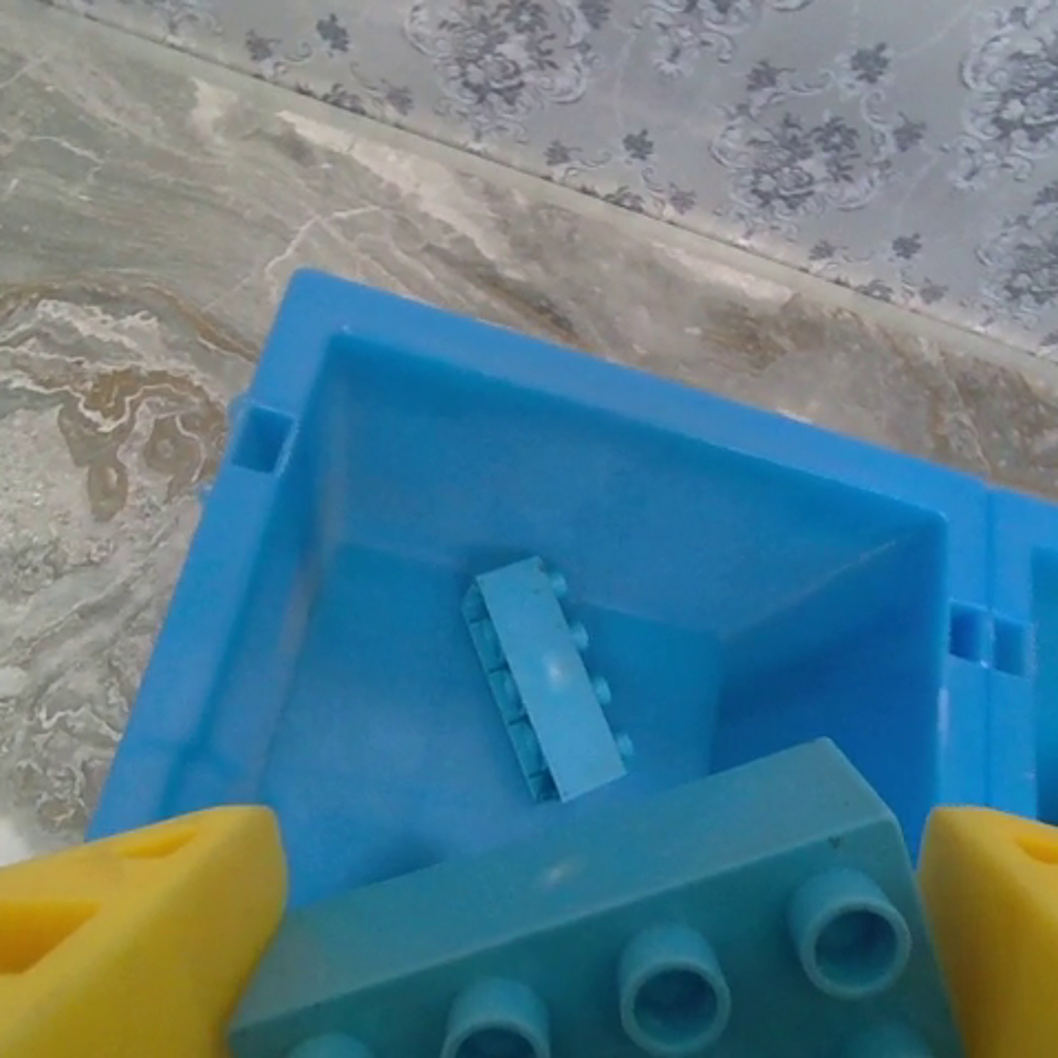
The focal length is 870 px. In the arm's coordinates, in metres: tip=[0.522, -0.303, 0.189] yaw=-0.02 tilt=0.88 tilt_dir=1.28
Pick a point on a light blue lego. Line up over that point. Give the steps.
Light blue lego: pixel (574, 909)
Spot straight below the gripper: (600, 855)
Offset right in the picture ~ -0.008 m
Offset up in the picture ~ -0.005 m
Picture right, in the arm's axes = (cos(yaw), sin(yaw)) = (cos(-0.02), sin(-0.02)) = (1.000, -0.020)
Picture up, in the arm's axes = (-sin(yaw), cos(yaw)) = (0.020, 1.000)
Move = offset right * picture right + offset up * picture up = -0.008 * (1.000, -0.020) + (-0.005) * (0.020, 1.000) = (-0.008, -0.005) m
New position = tip + move = (0.522, -0.303) + (-0.008, -0.005) = (0.514, -0.308) m
Length of the move = sqrt((-0.008)**2 + (-0.005)**2) = 0.009 m
Lined up before the move (within 0.02 m)? 0.009 < 0.02, so yes
